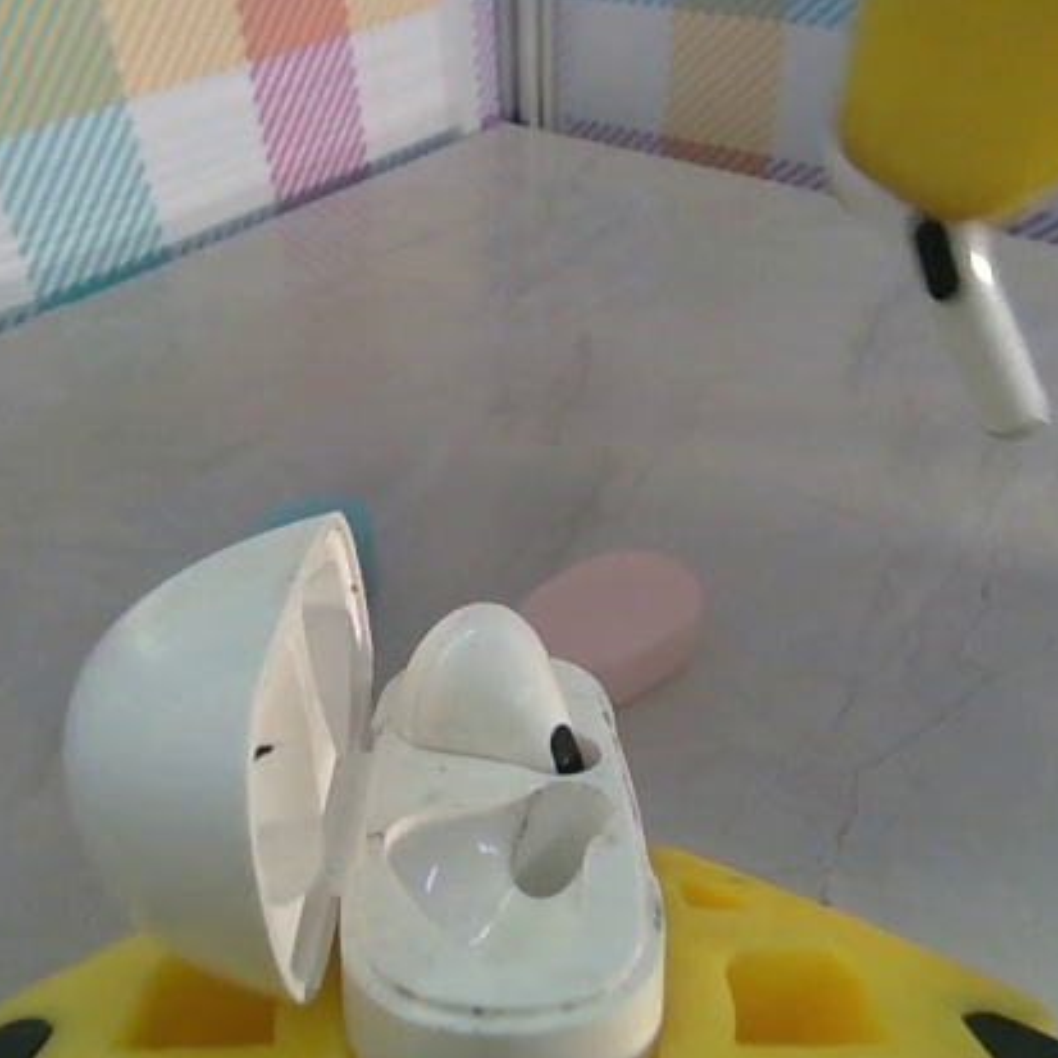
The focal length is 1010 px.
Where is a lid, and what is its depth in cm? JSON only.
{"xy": [216, 774], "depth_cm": 5.5}
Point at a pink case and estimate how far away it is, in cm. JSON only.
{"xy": [598, 616], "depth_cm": 29.8}
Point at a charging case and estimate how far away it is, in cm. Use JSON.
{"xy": [498, 992], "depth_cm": 5.4}
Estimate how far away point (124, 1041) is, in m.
0.060
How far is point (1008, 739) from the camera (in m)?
0.287
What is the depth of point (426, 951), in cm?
5.7
